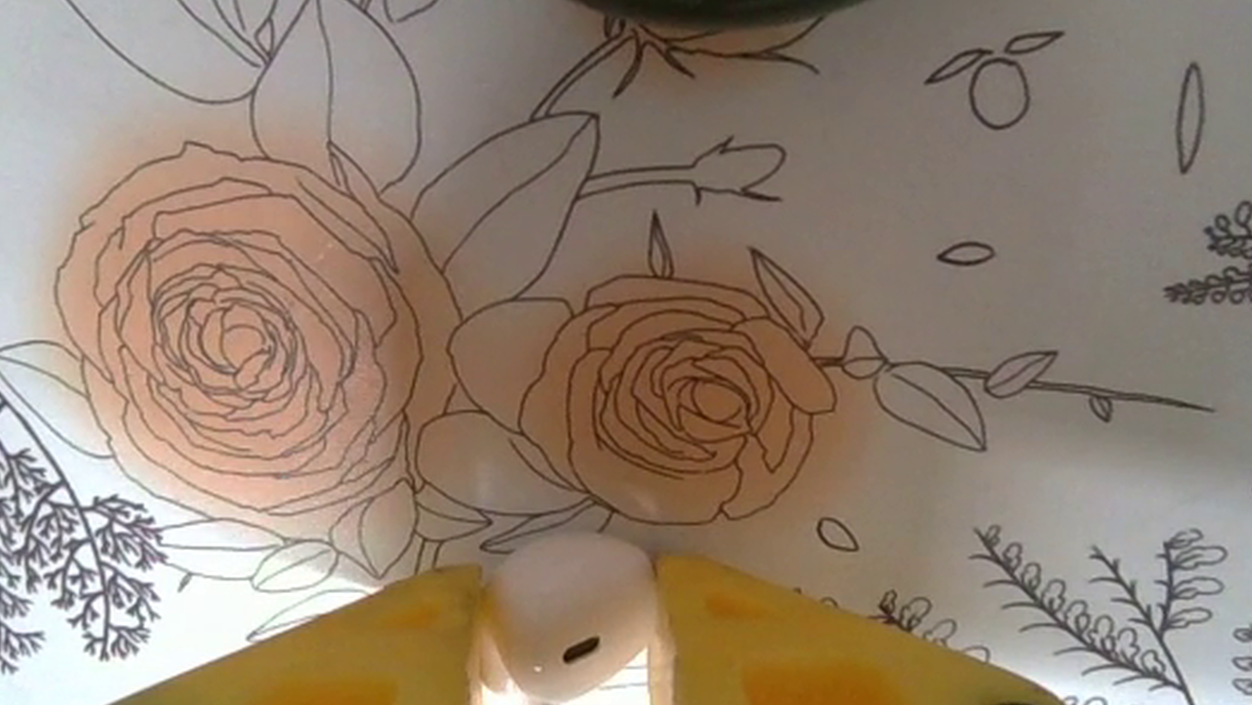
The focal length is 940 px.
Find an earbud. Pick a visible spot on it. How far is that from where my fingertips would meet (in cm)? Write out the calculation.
Where the fingertips would meet: at (568, 605), depth ≈ 9.3 cm
Earbud: at (574, 598), depth ≈ 8.8 cm
Ahead = object depth - fingertip depth = 8.8 - 9.3 = -0.5 cm
Right of the fingertips ≈ 0.1 cm
Down from the fingertips ≈ -0.3 cm
Total distance = √(ahead² + right² + down²) = √((-0.5)² + 0.1² + (-0.3)²) = 0.6 cm
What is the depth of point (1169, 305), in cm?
7.8
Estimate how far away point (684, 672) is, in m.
0.07
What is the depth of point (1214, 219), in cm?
7.5
